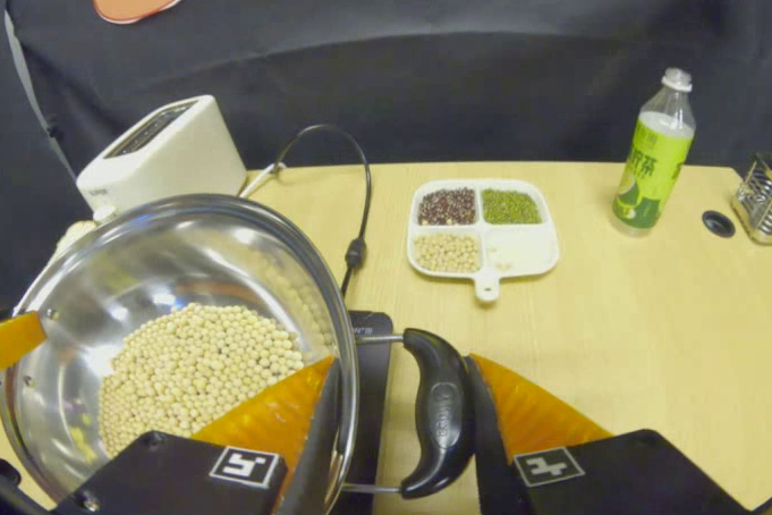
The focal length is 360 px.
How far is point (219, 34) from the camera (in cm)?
47.6
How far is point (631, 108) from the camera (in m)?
0.52
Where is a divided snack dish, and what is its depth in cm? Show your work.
Pixel: (516, 248)
Edge pixels: (407, 241), (557, 241)
Apparent size = 557 - 407 = 150 px
Actual size: about 16.0 cm
Depth = focal length * actual size / apparent size = 360 * 16.0 / 150 = 38.4 cm
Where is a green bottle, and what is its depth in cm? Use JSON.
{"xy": [662, 137], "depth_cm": 27.5}
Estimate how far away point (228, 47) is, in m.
0.49
